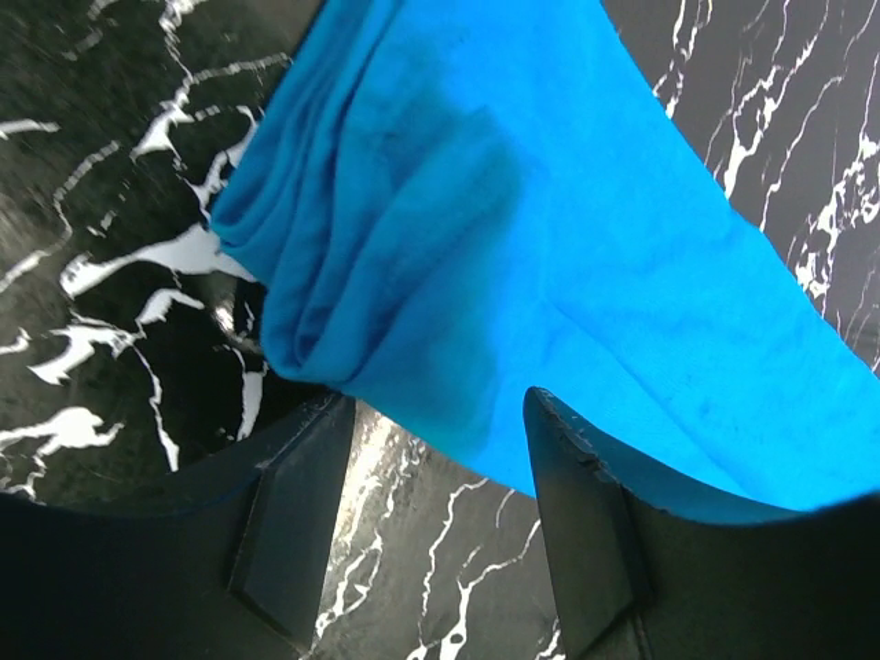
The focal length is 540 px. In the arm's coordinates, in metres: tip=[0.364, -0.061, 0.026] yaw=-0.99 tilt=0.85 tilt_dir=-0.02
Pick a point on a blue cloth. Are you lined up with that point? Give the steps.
Blue cloth: at (469, 206)
Where the gripper would land, going straight down: (417, 395)
Gap right in the picture ≈ 0.015 m
Gap up in the picture ≈ 0.054 m
Picture right, in the arm's axes = (cos(yaw), sin(yaw)) = (cos(-0.99), sin(-0.99)) = (0.549, -0.836)
Picture up, in the arm's axes = (-sin(yaw), cos(yaw)) = (0.836, 0.549)
Move = gap right × picture right + gap up × picture up = 0.015 × (0.549, -0.836) + 0.054 × (0.836, 0.549) = (0.053, 0.017) m
Target = tip + move = (0.364, -0.061) + (0.053, 0.017) = (0.417, -0.044) m
Distance to move = √(0.053² + 0.017²) = 0.056 m
Lined up (within 0.02 m)? 0.056 ≥ 0.02, so no
